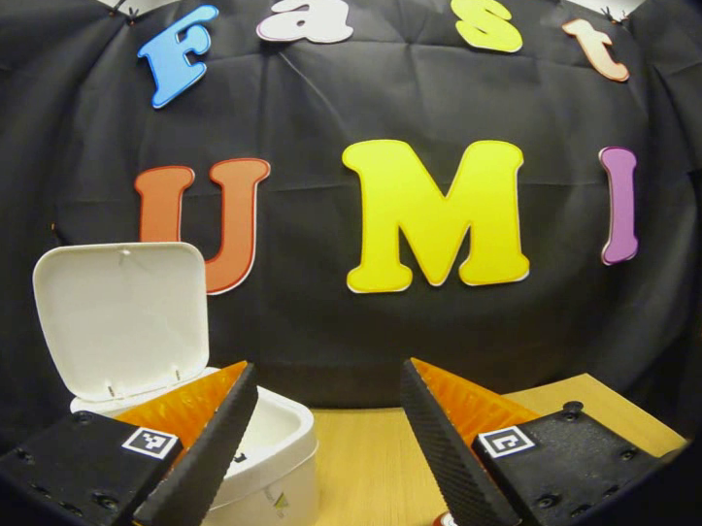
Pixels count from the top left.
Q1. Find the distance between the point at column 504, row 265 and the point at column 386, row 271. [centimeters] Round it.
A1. 23 cm

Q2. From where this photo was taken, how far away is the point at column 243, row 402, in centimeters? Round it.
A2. 12 cm

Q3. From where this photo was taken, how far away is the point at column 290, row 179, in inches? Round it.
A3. 21 in

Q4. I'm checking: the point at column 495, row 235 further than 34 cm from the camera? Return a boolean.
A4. true

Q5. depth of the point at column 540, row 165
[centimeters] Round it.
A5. 51 cm

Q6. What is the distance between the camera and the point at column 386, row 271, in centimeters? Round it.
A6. 55 cm

